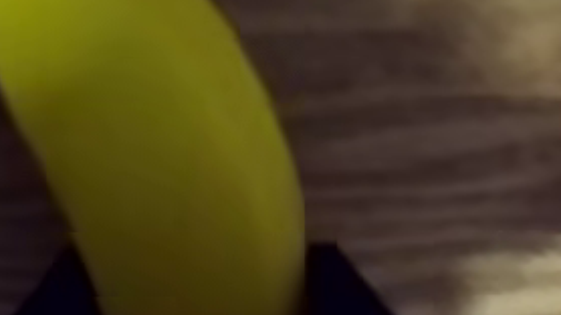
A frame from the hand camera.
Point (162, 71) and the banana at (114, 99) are 0.7 cm apart.
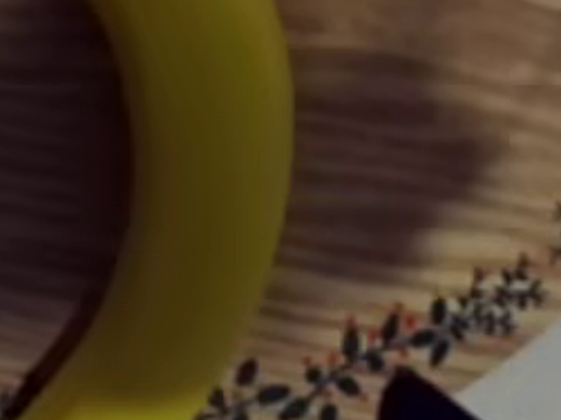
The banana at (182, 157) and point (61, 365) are 6.8 cm apart.
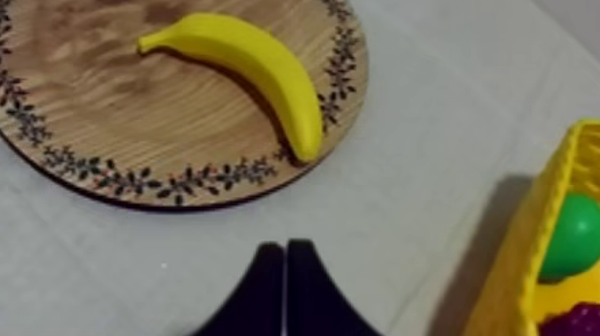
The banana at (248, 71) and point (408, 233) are 15.5 cm apart.
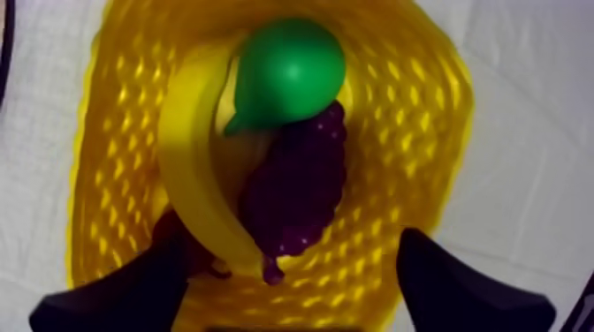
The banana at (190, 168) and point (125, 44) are 8.6 cm apart.
